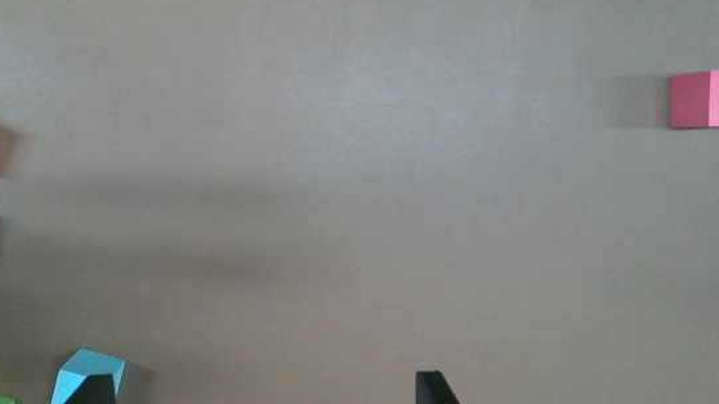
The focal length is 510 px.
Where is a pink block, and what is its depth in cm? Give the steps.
Pixel: (694, 91)
Edges: (694, 73), (694, 126)
Size in pixels = 126 - 73 = 53 px
Actual size ~ 5.9 cm
Distance = focal length * actual size / size in pixels = 510 * 5.9 / 53 = 56.8 cm
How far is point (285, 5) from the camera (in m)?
0.586
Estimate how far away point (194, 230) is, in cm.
61.6
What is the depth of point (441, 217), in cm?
61.0
